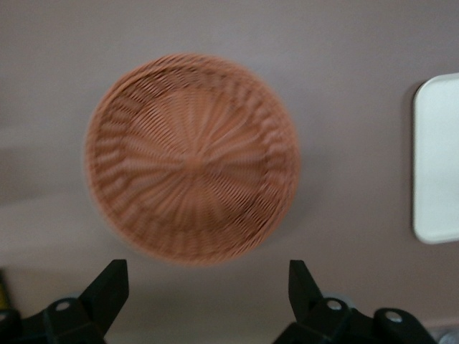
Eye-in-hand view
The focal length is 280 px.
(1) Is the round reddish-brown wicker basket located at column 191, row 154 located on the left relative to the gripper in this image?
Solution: yes
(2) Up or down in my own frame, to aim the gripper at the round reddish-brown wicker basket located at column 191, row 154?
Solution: up
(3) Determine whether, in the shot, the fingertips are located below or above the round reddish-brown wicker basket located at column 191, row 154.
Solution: below
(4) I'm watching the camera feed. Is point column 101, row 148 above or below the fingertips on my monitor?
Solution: above
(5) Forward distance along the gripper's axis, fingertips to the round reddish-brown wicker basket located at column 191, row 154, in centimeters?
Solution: 26.6 centimeters
